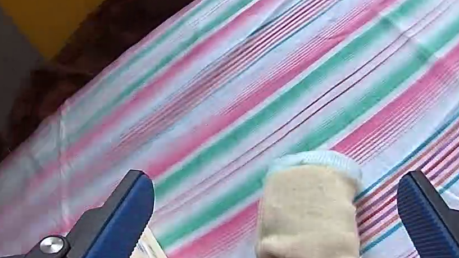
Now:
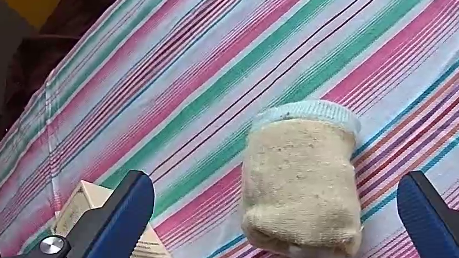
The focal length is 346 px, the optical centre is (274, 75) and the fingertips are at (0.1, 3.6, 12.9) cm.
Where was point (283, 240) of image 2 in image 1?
out of view
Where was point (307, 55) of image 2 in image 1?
[317, 112]
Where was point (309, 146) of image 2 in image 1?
[319, 188]
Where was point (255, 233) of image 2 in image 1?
out of view
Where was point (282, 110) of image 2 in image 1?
[297, 157]
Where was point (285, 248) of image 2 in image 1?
out of view
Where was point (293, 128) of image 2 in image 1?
[306, 172]
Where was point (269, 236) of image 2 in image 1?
out of view
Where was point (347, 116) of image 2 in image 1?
[351, 165]
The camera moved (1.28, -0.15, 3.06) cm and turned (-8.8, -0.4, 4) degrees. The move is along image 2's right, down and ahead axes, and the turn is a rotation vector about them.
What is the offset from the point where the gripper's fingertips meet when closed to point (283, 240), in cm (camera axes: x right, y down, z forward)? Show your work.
Same point in image 1: out of view, so can't triangulate
Depth ≈ 13.2 cm
Right of the camera ≈ 0.4 cm
Down from the camera ≈ 6.8 cm
From the fingertips = (right, down, depth) - fingertips = (0.4, 6.8, 13.2) - (0.1, 3.6, 12.9) = (0.3, 3.2, 0.3) cm
If I closed now, would that point be between the fingertips? no
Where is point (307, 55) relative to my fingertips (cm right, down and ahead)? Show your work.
Same point in image 1: (317, 112)
Lens distortion: too large to triangulate
Depth ≈ 21.5 cm
Right of the camera = (x - centre x) · depth / focal length = (307 - 274) · 21.5 / 346 = 2.1 cm
Down from the camera = (y - centre y) · depth / focal length = (55 - 75) · 21.5 / 346 = -1.2 cm
From the fingertips = (right, down, depth) - fingertips = (2.1, -1.2, 21.5) - (0.1, 3.6, 12.9) = (2.0, -4.8, 8.6) cm
If I closed now, would that point be between the fingertips? no
